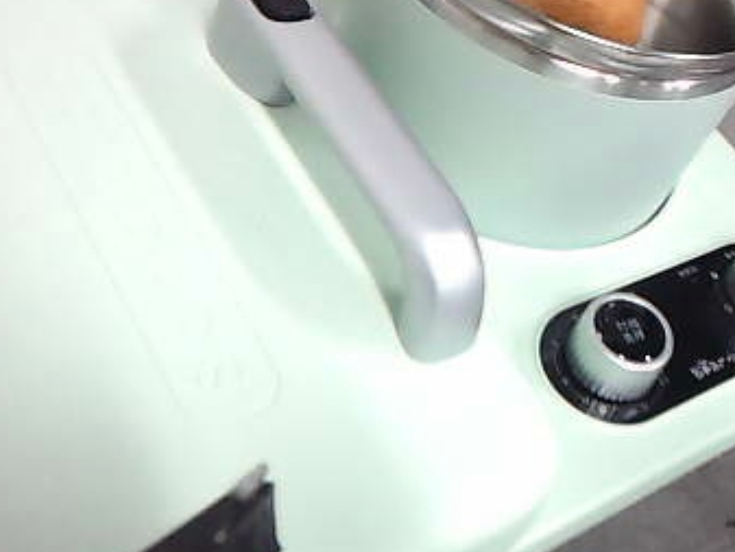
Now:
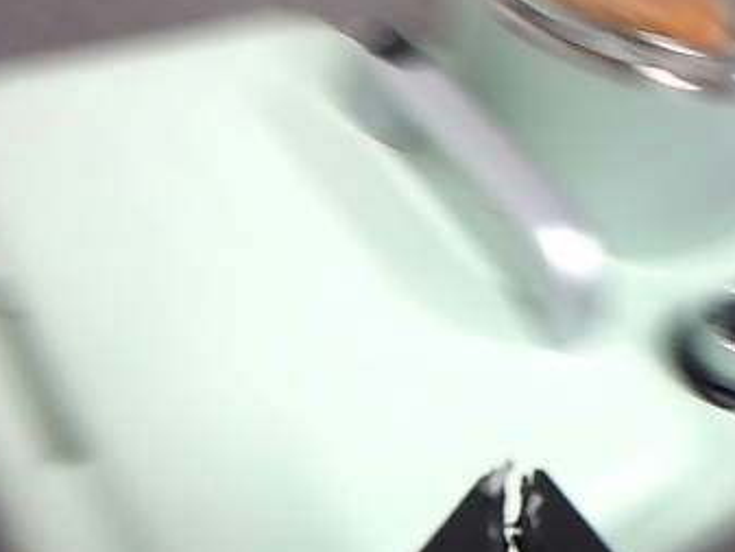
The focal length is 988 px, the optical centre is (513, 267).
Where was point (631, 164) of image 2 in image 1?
[527, 153]
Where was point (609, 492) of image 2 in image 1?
[463, 516]
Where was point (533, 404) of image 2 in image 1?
[393, 415]
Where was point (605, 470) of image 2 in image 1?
[461, 491]
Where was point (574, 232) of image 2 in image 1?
[454, 237]
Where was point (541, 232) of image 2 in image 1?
[419, 234]
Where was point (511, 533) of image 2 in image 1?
on the gripper
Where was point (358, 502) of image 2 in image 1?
hidden
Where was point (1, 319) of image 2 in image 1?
out of view
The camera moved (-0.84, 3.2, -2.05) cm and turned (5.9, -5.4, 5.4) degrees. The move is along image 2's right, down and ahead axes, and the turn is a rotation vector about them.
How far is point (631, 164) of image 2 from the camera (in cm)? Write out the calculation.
Match in image 1: (527, 153)
Lens distortion: small
Corrected for the turn = (527, 153) rotated by (-5.9, 5.4, -5.4) degrees = (614, 250)
Parallax in y = 250 − 164 = 86 px
Pixels from centre = 250 − 267 = -17 px
Depth = (focal length × move down − pixels from centre × move ahead) ÷ parallax = (988 × 3.2 − (-17) × (-2.05)) ÷ 86 = (3161.6 − 34.85) ÷ 86 = 3126.75 ÷ 86 = 36.4 cm
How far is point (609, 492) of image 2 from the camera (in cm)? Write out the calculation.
Match in image 1: (463, 516)
Lens distortion: small
Corrected for the turn = (463, 516) rotated by (-5.9, 5.4, -5.4) degrees = (585, 627)
Parallax in y = 627 − 492 = 135 px
Pixels from centre = 627 − 267 = 360 px
Depth = (focal length × move down − pixels from centre × move ahead) ÷ parallax = (988 × 3.2 − 360 × (-2.05)) ÷ 135 = (3161.6 − (-738)) ÷ 135 = 3899.6 ÷ 135 = 28.9 cm
